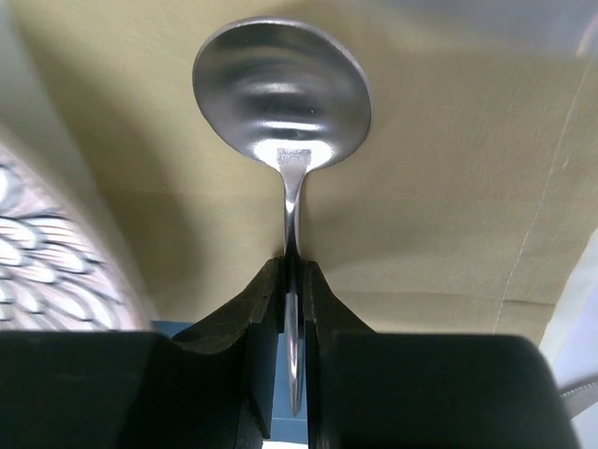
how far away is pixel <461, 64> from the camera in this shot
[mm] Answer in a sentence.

Pixel <461, 64> sits about 100mm away.

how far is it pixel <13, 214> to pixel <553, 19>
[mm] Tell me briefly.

Roughly 187mm.

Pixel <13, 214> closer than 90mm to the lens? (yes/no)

no

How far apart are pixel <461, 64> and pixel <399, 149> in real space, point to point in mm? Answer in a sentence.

I get 29mm.

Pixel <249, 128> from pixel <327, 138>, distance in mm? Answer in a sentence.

It comes to 23mm.

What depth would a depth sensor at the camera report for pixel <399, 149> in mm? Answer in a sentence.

The depth is 116mm.

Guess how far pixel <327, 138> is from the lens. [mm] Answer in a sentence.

It's roughly 109mm from the lens.

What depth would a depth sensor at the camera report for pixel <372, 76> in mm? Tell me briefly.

104mm, roughly.

